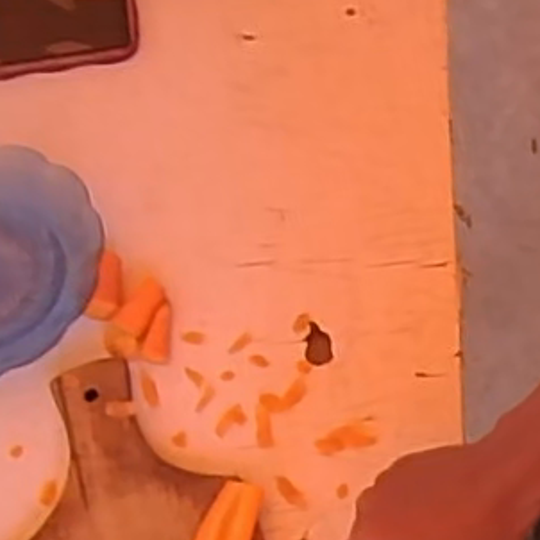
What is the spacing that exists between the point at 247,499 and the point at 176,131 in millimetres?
289

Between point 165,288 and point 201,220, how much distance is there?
58mm

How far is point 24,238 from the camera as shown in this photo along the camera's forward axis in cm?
74.9

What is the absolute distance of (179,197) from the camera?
745mm

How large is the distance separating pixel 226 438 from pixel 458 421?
0.155 m

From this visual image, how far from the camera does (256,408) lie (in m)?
0.677

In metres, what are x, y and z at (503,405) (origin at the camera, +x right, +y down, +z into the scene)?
(0.328, 0.189, 1.379)

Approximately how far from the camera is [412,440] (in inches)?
25.65

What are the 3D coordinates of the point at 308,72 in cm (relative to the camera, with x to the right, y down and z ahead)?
(3.1, -15.1, 79.1)

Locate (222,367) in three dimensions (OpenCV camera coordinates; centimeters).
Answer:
(-3.2, 6.7, 68.9)

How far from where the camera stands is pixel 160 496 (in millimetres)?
644

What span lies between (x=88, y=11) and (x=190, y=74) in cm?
10.1

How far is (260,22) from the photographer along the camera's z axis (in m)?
0.807

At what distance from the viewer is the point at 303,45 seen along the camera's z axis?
2.625 feet

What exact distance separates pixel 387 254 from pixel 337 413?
4.81 inches

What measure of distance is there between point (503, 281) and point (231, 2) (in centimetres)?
79.0

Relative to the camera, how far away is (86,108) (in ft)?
2.582

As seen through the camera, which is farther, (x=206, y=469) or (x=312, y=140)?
(x=312, y=140)

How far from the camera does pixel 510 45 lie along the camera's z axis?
5.370 ft

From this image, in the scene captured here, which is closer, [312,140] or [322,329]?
[322,329]
